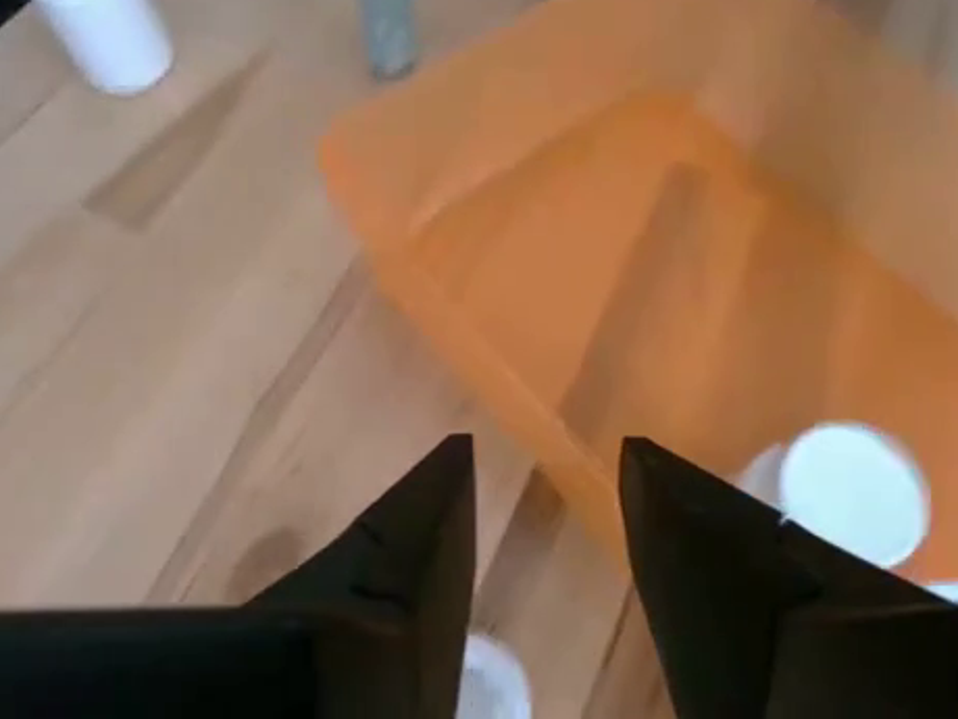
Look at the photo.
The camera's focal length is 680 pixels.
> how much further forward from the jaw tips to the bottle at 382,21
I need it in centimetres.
Along the tool axis, the bottle at 382,21 sits beyond the tool tip by 21.8 cm.
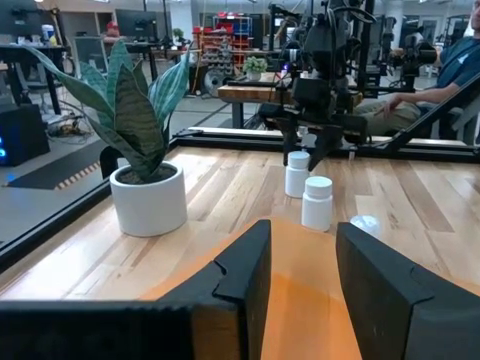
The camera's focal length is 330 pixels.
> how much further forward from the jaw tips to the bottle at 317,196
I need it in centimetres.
Along the tool axis, the bottle at 317,196 sits beyond the tool tip by 30.3 cm.
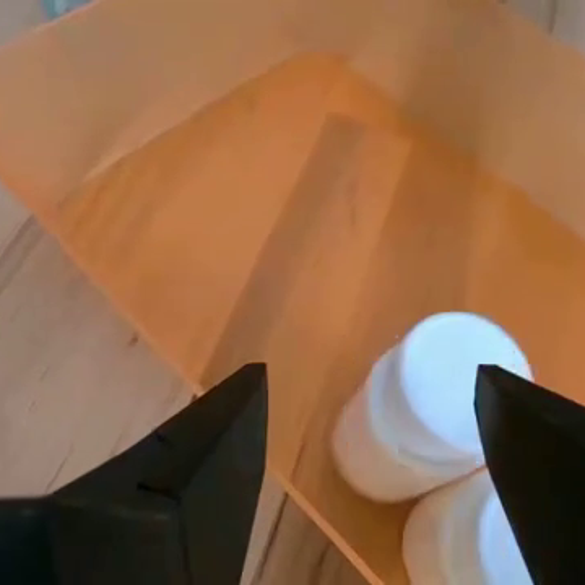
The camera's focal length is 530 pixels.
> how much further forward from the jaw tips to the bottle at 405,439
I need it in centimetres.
Along the tool axis, the bottle at 405,439 sits beyond the tool tip by 1.1 cm.
